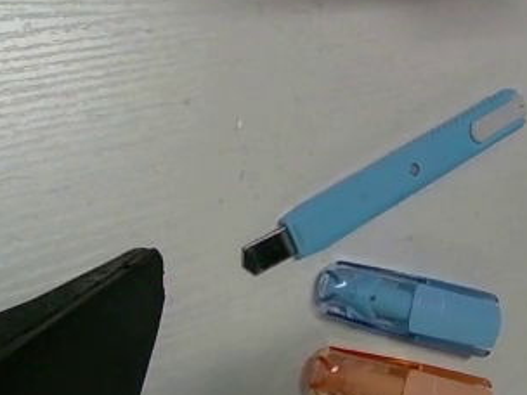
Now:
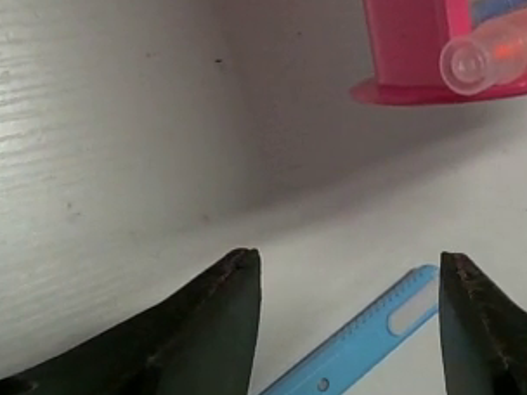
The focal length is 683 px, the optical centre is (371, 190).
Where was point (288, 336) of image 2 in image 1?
[385, 126]
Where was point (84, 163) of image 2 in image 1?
out of view
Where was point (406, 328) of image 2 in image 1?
[488, 136]
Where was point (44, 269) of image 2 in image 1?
[188, 16]
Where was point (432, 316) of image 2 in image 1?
[509, 134]
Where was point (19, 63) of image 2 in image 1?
out of view
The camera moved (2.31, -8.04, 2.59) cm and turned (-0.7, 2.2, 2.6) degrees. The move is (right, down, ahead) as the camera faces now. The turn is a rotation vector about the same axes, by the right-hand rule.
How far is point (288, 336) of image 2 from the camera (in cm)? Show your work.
Same point in image 1: (385, 126)
Lens distortion: small
Without the rotation = (385, 126) rotated by (0.7, -2.2, -2.6) degrees = (356, 118)
Shift in y = 118 − 336 = -218 px
Pixels from centre = 118 − 190 = -72 px
Depth = (focal length × move down − pixels from centre × move ahead) / shift = (683 × (-8.04) − (-72) × 2.59) / (-218) = (-5491.32 − (-186.48)) / (-218) = -5304.84 / (-218) = 24.3 cm
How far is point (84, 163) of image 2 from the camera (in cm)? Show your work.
Same point in image 1: out of view, so can't triangulate
Depth ≈ 20.4 cm
